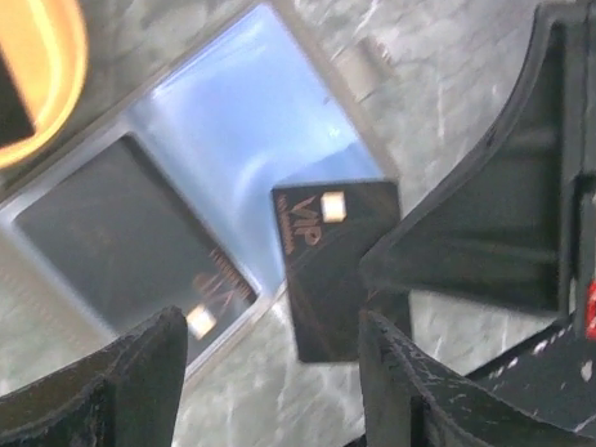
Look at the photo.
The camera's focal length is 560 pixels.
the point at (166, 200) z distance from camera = 22.8 centimetres
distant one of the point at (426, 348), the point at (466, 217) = The point at (426, 348)
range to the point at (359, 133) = 26.0 centimetres
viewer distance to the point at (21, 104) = 20.1 centimetres
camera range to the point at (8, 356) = 21.1 centimetres
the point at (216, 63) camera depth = 23.3 centimetres
